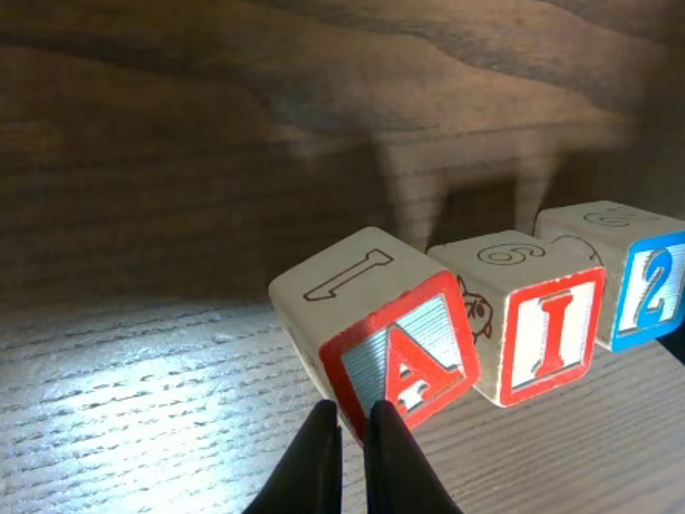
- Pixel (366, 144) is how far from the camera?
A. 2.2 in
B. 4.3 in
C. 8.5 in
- B. 4.3 in
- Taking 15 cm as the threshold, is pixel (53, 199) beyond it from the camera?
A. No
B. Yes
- A. No
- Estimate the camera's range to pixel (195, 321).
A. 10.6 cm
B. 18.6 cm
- A. 10.6 cm
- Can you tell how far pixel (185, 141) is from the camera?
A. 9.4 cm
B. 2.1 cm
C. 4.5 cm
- A. 9.4 cm
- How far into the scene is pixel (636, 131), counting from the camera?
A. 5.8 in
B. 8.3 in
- A. 5.8 in
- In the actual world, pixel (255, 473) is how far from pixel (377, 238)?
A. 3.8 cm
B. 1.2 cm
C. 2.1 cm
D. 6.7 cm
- D. 6.7 cm
